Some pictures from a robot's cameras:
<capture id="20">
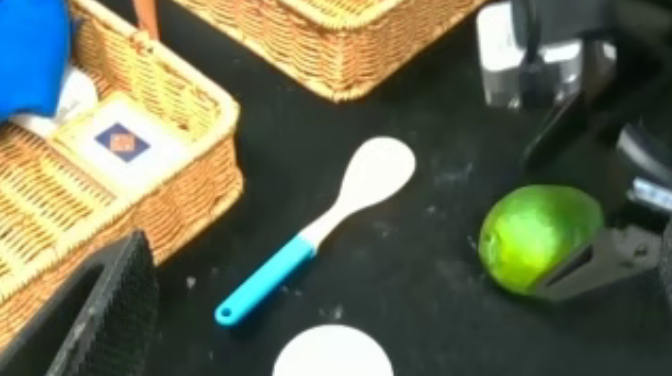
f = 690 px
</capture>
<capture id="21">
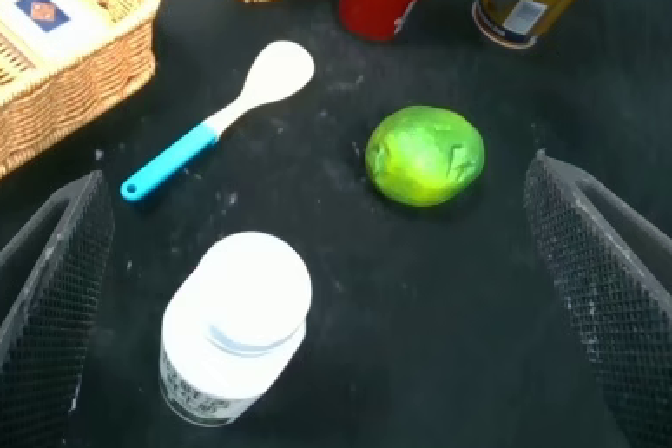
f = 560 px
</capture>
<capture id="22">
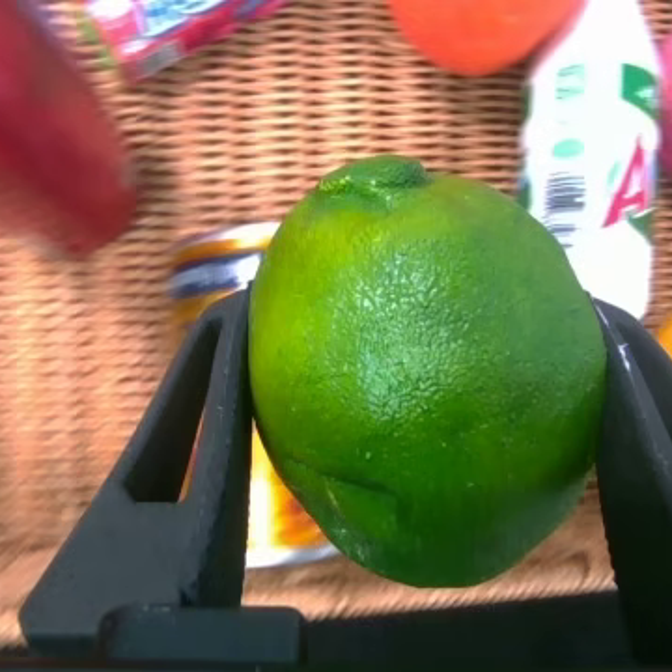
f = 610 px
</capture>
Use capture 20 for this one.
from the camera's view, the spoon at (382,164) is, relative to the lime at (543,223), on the left.
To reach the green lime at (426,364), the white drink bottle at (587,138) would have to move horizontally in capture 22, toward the left.
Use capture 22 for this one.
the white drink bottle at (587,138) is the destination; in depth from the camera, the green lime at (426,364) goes farther
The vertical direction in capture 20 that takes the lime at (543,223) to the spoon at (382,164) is up.
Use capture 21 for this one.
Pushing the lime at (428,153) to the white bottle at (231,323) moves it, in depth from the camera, closer
